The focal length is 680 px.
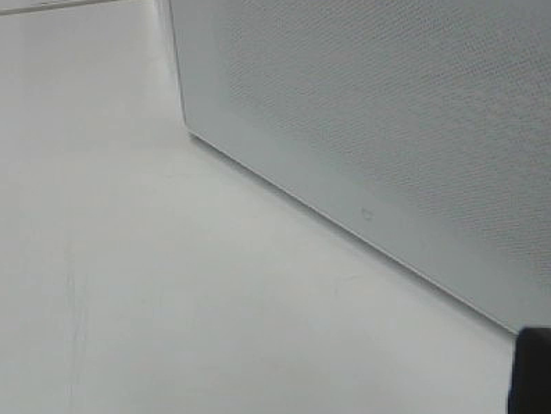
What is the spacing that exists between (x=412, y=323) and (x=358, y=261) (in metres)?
0.06

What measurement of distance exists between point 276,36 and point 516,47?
14.5 cm

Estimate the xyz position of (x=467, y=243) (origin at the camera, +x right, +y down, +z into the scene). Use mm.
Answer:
(108, 21, 394)

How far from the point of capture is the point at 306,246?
1.549 feet

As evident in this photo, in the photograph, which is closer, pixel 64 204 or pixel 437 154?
pixel 437 154

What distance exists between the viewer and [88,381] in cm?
40.3

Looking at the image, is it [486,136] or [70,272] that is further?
[70,272]

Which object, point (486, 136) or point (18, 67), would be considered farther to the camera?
point (18, 67)

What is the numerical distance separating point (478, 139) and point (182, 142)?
0.27 metres

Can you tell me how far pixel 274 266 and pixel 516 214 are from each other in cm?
16.7

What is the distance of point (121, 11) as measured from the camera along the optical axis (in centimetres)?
67.4

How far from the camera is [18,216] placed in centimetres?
49.3

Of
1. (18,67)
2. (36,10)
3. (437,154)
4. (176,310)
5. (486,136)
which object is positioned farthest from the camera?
(36,10)

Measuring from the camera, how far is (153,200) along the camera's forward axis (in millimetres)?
503

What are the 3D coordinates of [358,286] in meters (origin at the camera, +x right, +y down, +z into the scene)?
(0.054, 0.052, 0.450)

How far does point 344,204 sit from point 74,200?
0.662ft

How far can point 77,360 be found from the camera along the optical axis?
413 millimetres

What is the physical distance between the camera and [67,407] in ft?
1.29

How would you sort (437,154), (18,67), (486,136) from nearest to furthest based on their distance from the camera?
(486,136)
(437,154)
(18,67)

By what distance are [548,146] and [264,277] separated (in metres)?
0.20

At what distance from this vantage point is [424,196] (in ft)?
1.29

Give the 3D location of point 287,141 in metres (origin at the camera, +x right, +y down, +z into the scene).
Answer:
(0.008, -0.043, 0.453)

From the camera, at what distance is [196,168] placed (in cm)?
52.5
